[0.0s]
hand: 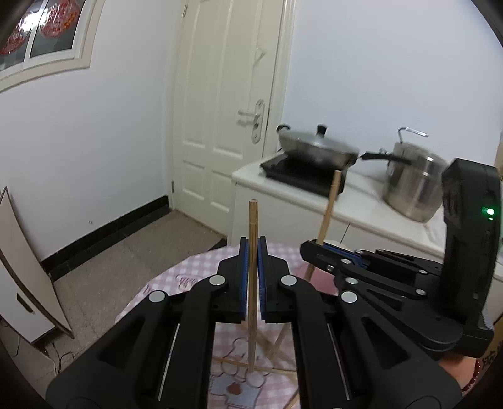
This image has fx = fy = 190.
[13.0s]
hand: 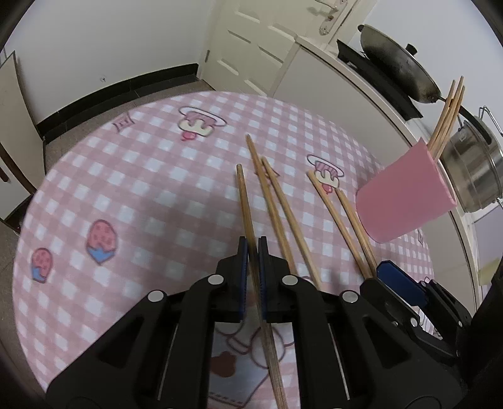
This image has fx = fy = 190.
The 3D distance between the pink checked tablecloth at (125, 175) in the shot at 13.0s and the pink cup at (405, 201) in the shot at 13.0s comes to 10 inches.
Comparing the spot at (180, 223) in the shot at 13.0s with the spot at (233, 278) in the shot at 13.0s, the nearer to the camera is the spot at (233, 278) in the shot at 13.0s.
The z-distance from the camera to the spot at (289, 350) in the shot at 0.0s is 9 inches.
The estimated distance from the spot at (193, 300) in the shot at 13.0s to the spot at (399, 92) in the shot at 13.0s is 21 inches.
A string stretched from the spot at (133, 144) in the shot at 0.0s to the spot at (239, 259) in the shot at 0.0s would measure 60 inches.
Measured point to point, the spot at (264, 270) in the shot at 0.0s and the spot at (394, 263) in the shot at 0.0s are 5 inches apart.
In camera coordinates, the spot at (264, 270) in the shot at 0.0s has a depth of 3 inches.
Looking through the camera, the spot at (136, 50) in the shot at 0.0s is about 36 inches away.
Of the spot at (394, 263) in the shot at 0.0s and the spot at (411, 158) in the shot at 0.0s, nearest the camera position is the spot at (394, 263) in the shot at 0.0s.
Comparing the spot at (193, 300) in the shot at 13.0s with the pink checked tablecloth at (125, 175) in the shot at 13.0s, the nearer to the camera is the spot at (193, 300) in the shot at 13.0s.
